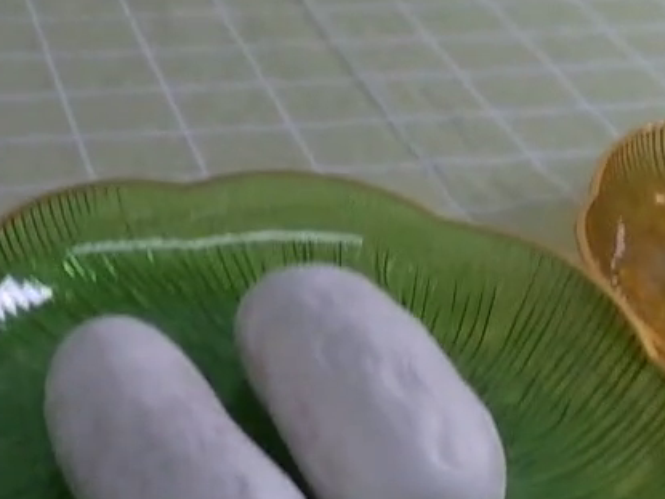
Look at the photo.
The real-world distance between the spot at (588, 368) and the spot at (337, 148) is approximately 190 mm.
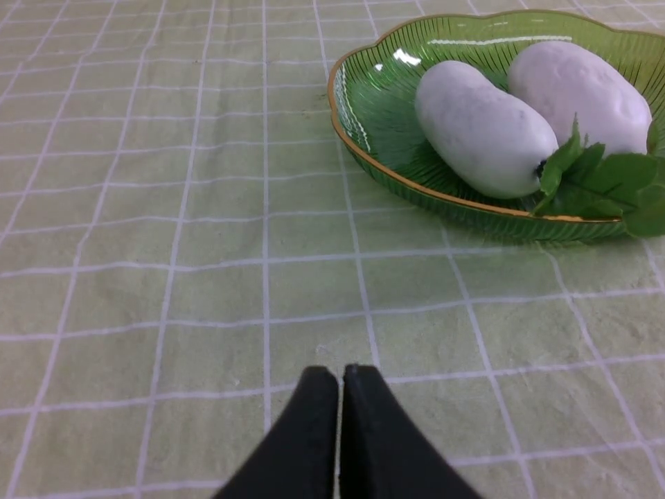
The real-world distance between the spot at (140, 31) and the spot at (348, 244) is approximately 334 mm.
